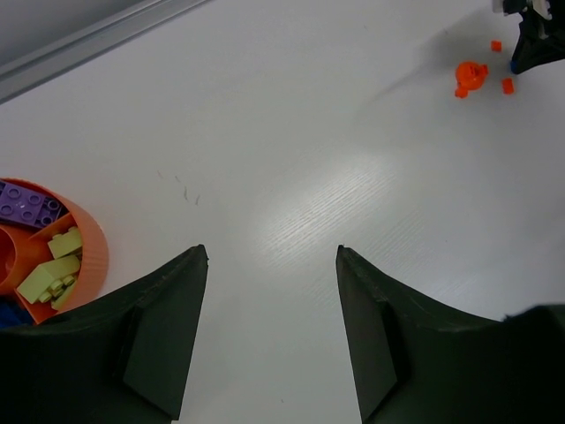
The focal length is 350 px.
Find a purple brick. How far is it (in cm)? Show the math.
Pixel: (24, 207)
Endpoints: (22, 224), (32, 190)
Size in the image = √((32 - 22)² + (224 - 190)²) = 35 px
Actual size ≈ 3.2 cm
Distance from the camera = focal length × actual size / size in the image = 350 × 3.2 / 35 = 32.0 cm
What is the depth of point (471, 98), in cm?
52.5
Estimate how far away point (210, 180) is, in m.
0.441
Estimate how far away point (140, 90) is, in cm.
45.0
